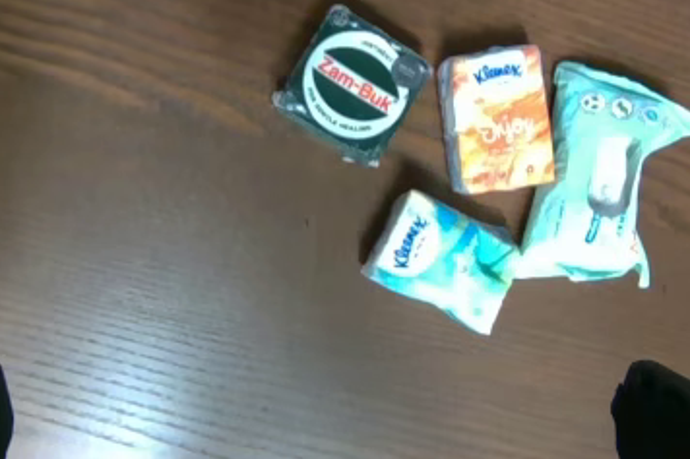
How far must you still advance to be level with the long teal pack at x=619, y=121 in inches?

about 9.6 inches

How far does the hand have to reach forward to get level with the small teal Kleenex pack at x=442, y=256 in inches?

about 7.9 inches

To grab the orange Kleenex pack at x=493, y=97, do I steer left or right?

right

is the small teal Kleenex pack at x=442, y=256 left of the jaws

no

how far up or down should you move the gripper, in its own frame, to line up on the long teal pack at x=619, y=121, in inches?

down by 1.9 inches

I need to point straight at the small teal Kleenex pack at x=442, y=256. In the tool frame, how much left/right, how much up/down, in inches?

right by 2.7 inches / down by 4.2 inches

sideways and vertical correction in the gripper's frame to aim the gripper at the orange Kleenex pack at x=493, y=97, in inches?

right by 3.8 inches / down by 1.4 inches

